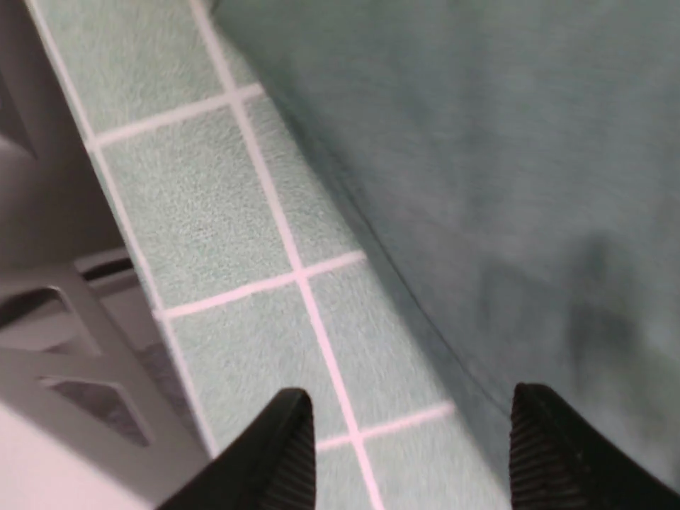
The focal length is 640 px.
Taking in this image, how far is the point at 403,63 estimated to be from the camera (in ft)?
0.517

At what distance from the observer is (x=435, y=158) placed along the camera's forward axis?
16.1 cm

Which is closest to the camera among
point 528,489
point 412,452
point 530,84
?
point 528,489

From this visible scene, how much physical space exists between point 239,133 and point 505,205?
0.228ft

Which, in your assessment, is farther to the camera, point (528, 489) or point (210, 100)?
point (210, 100)

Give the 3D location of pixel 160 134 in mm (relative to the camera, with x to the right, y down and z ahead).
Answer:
(-44, -30, 165)

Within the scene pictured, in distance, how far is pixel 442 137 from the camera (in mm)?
160

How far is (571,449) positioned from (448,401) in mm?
88

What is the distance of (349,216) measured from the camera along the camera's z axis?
6.53 inches

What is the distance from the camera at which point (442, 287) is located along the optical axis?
16.8cm

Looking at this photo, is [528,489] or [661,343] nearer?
[528,489]

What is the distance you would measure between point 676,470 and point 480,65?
0.413 ft

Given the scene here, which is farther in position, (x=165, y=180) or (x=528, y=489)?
(x=165, y=180)

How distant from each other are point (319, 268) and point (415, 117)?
0.150 feet

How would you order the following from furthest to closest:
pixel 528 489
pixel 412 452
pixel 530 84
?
1. pixel 412 452
2. pixel 530 84
3. pixel 528 489

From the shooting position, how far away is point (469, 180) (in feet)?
0.531

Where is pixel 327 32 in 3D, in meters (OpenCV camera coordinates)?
(-0.003, -0.054, 0.158)

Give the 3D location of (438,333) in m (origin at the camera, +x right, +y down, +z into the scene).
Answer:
(0.026, 0.021, 0.171)

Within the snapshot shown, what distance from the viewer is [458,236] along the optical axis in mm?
165

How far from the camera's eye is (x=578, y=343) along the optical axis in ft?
0.555

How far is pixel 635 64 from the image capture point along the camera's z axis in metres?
0.153

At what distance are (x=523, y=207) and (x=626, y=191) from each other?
26mm
